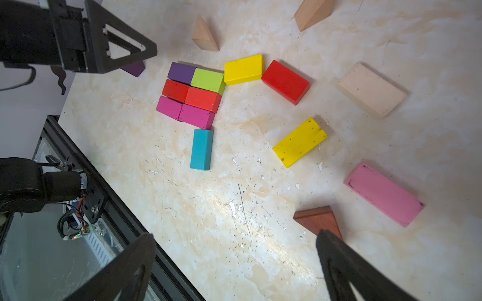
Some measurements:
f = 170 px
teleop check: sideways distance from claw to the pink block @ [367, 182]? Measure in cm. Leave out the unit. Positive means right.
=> +14.1
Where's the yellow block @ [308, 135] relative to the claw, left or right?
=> right
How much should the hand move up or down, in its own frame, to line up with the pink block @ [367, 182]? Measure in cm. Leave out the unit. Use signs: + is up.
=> -2.7
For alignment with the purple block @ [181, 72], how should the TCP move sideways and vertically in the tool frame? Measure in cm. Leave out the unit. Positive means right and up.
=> -10.0, +6.0
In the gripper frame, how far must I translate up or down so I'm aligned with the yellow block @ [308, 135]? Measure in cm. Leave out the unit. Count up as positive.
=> +0.4
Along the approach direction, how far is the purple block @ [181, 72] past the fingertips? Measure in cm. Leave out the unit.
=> 26.6
